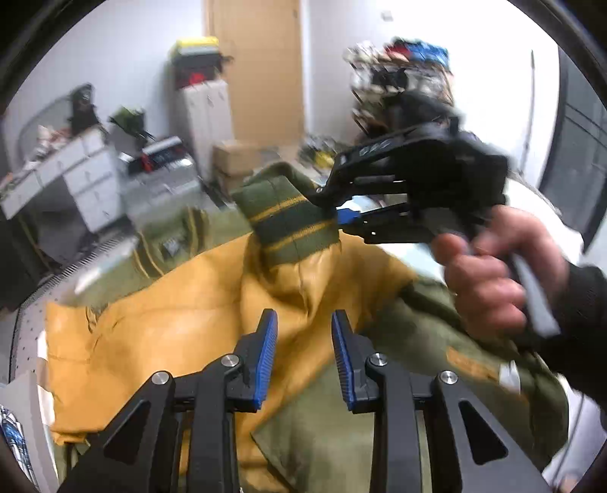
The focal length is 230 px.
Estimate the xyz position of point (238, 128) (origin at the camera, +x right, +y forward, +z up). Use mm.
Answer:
(-539, 1652, 1057)

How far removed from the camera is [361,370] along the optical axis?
7.5cm

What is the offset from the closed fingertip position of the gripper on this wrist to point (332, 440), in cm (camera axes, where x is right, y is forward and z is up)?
(2.2, 0.8, -10.8)

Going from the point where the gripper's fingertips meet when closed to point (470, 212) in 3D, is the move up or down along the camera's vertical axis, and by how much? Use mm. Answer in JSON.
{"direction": "up", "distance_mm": 63}

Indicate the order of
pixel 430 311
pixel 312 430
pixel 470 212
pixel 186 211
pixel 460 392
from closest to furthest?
pixel 460 392, pixel 470 212, pixel 312 430, pixel 430 311, pixel 186 211

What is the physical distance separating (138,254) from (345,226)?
13.76 inches

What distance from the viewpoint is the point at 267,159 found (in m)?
1.74

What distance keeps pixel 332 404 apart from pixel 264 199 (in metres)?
0.17

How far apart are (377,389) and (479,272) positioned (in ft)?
0.27

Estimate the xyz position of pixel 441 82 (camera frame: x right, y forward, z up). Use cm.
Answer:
(70.9, 78.5, 90.3)

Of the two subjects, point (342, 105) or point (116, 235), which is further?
point (342, 105)

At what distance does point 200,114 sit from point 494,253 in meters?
1.44

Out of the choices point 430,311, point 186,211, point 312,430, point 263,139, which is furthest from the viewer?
point 263,139

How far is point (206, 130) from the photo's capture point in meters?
1.14

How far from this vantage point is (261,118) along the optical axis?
171.3 centimetres

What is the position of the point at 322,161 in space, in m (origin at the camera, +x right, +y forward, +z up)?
(0.121, 1.445, 0.629)

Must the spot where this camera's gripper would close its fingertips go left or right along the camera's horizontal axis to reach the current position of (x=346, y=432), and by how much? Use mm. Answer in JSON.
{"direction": "right", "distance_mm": 33}

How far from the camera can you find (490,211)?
0.11 meters

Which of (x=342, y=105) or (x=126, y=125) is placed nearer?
(x=126, y=125)

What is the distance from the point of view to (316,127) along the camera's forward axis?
6.211ft

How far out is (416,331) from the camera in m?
0.21

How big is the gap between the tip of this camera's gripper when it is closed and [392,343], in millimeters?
125

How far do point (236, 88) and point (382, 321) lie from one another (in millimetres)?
1938

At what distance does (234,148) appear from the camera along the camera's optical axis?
3.464ft

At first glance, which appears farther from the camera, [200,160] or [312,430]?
[200,160]

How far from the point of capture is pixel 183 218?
399 mm

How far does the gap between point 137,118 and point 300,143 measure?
1.31m
